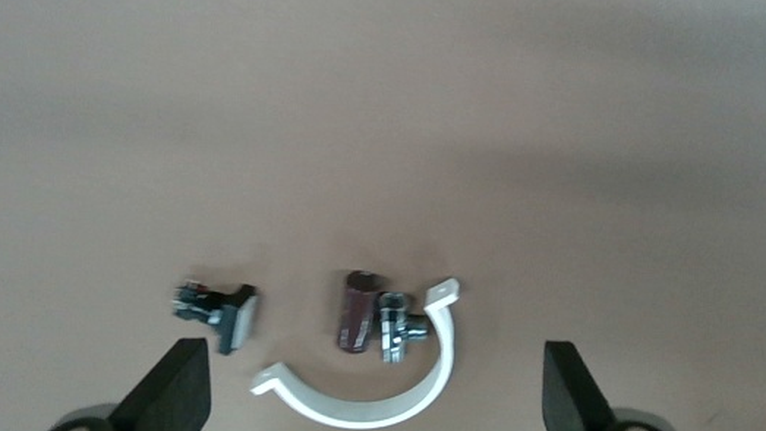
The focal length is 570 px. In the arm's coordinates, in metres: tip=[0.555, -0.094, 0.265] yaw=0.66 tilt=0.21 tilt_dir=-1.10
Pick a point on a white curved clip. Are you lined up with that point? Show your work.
White curved clip: pixel (324, 408)
Going straight down, the gripper lands at: (411, 134)
Offset right in the picture: about -0.082 m
Offset up in the picture: about -0.245 m
Picture right, in the arm's axes = (cos(yaw), sin(yaw)) = (cos(0.66), sin(0.66)) = (0.790, 0.613)
Picture up, in the arm's axes = (-sin(yaw), cos(yaw)) = (-0.613, 0.790)
Move = offset right * picture right + offset up * picture up = -0.082 * (0.790, 0.613) + (-0.245) * (-0.613, 0.790) = (0.085, -0.244) m
Goal = tip + move = (0.555, -0.094) + (0.085, -0.244) = (0.640, -0.338) m
Distance to move = sqrt(0.085^2 + (-0.244)^2) = 0.258 m
Lined up (within 0.02 m)? 0.258 >= 0.02, so no
